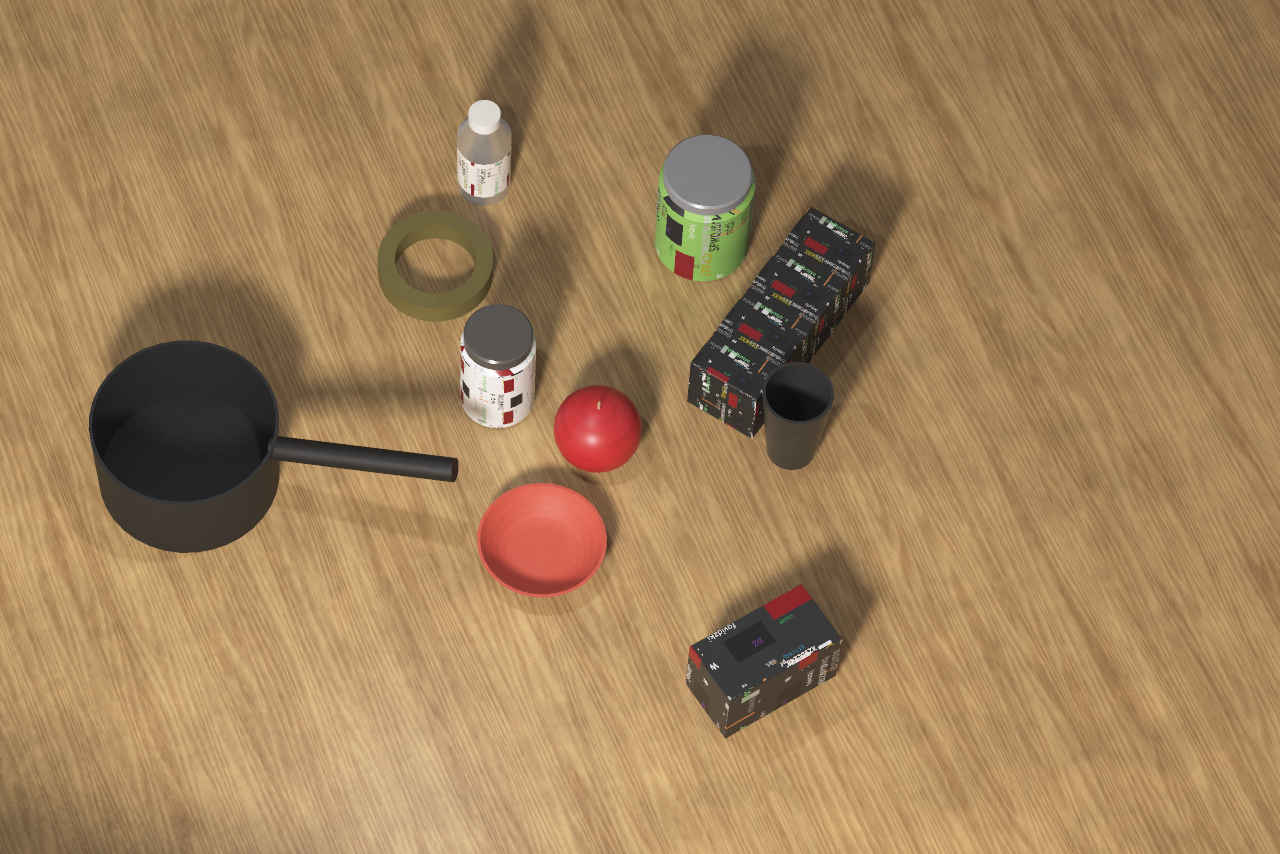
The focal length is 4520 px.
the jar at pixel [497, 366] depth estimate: 4.1 m
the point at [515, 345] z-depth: 4.1 m
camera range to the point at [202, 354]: 4.1 m
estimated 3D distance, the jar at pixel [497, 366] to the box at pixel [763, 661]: 0.4 m
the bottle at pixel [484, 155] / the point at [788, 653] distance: 0.6 m
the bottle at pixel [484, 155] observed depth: 4.2 m
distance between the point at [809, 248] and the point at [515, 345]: 0.3 m
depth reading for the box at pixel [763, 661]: 4.0 m
